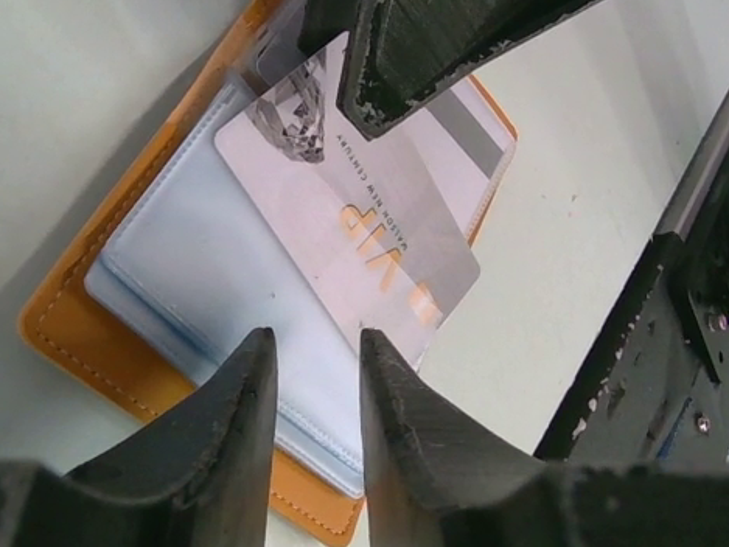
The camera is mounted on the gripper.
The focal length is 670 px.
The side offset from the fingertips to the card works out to 0.008 metres to the right.
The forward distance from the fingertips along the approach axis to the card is 0.048 metres.
